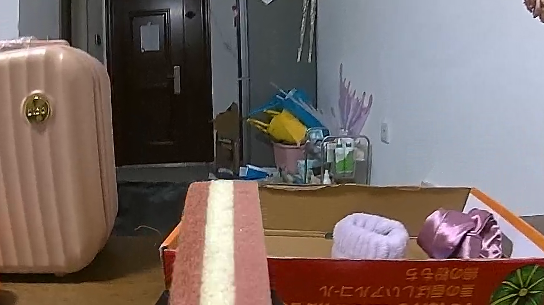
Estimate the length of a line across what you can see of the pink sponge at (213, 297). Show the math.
Actual size ~ 3.1 cm
Opposite edges: (168, 298), (270, 296)
Size in pixels = sqrt((270 - 168)**2 + (298 - 296)**2) = 102 px
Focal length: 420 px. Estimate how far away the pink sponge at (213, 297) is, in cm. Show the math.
Distance from the camera = focal length * actual size / size in pixels = 420 * 3.1 / 102 = 12.8 cm
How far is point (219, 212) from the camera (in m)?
0.16
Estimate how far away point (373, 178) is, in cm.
195.0
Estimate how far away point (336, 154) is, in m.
1.86
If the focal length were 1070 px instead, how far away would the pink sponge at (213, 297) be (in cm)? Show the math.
Distance from the camera = focal length * actual size / size in pixels = 1070 * 3.1 / 102 = 32.5 cm
